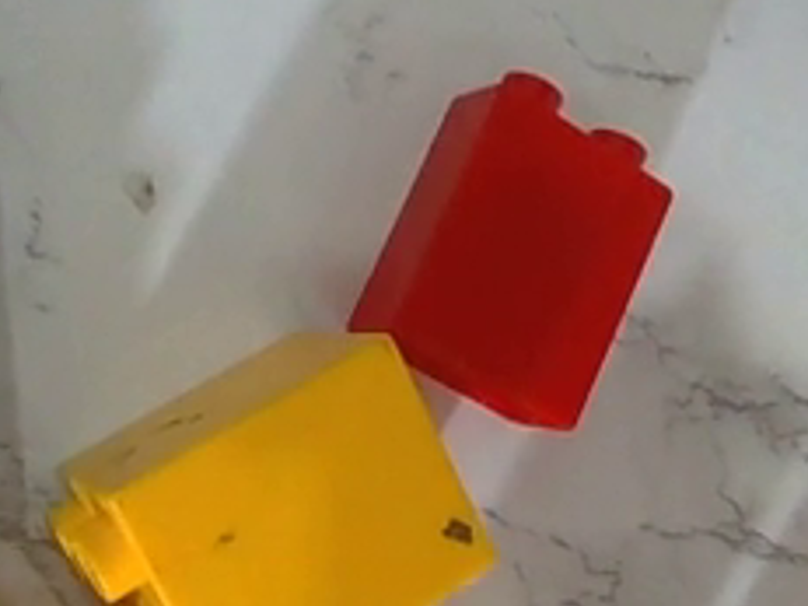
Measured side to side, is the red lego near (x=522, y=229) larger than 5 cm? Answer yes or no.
no
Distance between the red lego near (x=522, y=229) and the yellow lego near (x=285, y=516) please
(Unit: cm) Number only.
5.6
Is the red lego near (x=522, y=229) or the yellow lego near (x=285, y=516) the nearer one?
yellow lego
